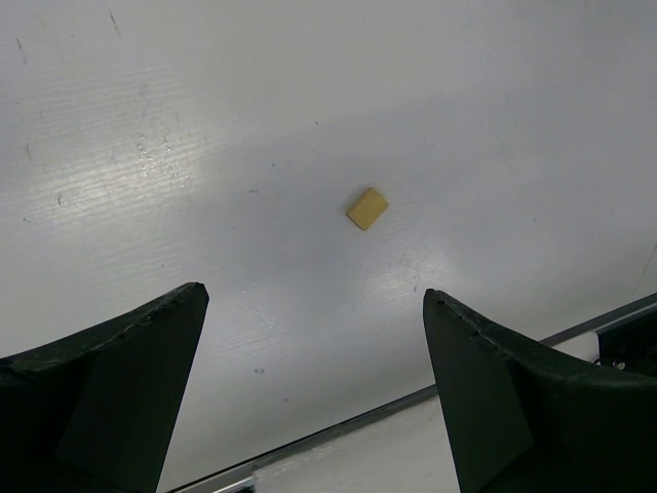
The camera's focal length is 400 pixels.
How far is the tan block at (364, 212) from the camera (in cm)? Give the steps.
Physical size: about 3.3 cm
Opposite edges: (355, 223), (380, 194)
Size in pixels = sqrt((380 - 355)^2 + (223 - 194)^2) = 38 px
Distance from the camera = focal length * physical size / size in pixels = 400 * 3.3 / 38 = 34.7 cm
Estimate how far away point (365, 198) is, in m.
0.349
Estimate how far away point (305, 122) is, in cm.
33.3
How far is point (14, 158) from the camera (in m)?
0.285
